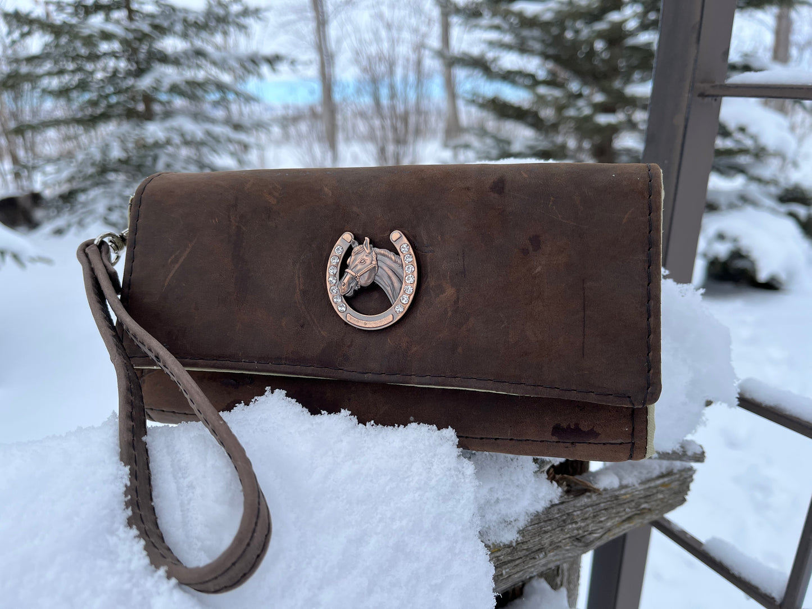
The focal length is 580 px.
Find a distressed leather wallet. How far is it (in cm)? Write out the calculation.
Position in the image: (387, 309)
Endpoints: (103, 330), (659, 293)
Apparent size = sqrt((659 - 103)^2 + (330 - 293)^2) = 557 px
Physical size: about 21.6 cm
Distance from the camera = focal length * physical size / apparent size = 580 * 21.6 / 557 = 22.5 cm
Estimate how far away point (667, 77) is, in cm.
29.9
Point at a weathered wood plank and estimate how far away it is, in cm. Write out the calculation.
Position in the image: (585, 525)
Endpoints: (494, 567), (693, 474)
Apparent size = sqrt((693 - 494)^2 + (567 - 474)^2) = 220 px
Physical size: about 9.7 cm
Distance from the camera = focal length * physical size / apparent size = 580 * 9.7 / 220 = 25.6 cm
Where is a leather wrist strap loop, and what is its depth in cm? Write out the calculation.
Position in the image: (137, 446)
Endpoints: (84, 242), (232, 585)
Apparent size = sqrt((232 - 84)^2 + (585 - 242)^2) = 374 px
Physical size: about 12.1 cm
Distance from the camera = focal length * physical size / apparent size = 580 * 12.1 / 374 = 18.8 cm
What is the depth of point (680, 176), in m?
0.31
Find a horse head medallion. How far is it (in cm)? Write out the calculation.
Position in the image: (370, 272)
Endpoints: (328, 293), (417, 263)
Apparent size = sqrt((417 - 328)^2 + (293 - 263)^2) = 94 px
Physical size: about 3.7 cm
Distance from the camera = focal length * physical size / apparent size = 580 * 3.7 / 94 = 22.8 cm
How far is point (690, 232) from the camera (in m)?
0.33
